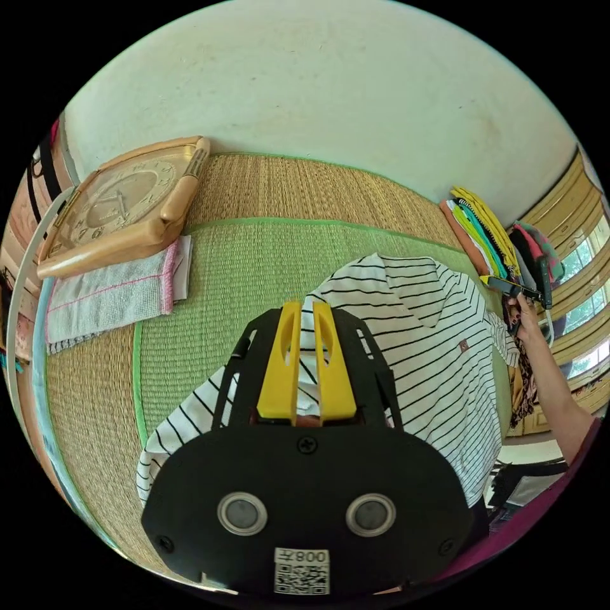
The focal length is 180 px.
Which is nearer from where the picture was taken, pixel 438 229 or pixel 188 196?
pixel 188 196

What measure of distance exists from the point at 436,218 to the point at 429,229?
13.6 cm

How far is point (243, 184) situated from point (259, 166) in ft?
0.286

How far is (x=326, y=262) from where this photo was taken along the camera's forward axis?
0.272 m

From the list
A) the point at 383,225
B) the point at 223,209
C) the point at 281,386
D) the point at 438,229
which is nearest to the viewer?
the point at 281,386

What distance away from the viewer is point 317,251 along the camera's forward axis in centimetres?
27.4

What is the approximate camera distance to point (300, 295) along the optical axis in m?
0.243

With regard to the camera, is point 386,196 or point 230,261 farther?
point 386,196

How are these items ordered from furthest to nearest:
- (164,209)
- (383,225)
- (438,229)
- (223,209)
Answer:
(438,229)
(383,225)
(223,209)
(164,209)

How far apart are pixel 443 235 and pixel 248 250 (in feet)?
1.959

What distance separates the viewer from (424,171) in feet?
1.396

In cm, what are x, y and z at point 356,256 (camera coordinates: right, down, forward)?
(8.2, -9.3, 29.2)

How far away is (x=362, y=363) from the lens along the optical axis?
8.0cm

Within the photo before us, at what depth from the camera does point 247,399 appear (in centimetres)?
6.4

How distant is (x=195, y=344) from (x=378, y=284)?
0.276 meters

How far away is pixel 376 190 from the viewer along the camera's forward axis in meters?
0.403

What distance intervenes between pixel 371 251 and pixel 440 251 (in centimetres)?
28.5

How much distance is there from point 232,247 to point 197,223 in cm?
8.3

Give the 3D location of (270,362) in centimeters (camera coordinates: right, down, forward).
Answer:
(-1.8, 2.4, 8.0)

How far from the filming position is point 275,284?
23.6 cm

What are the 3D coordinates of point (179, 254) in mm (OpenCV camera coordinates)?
(-179, -77, 203)

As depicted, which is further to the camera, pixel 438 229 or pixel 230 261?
pixel 438 229

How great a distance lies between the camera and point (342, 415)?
6.1 centimetres
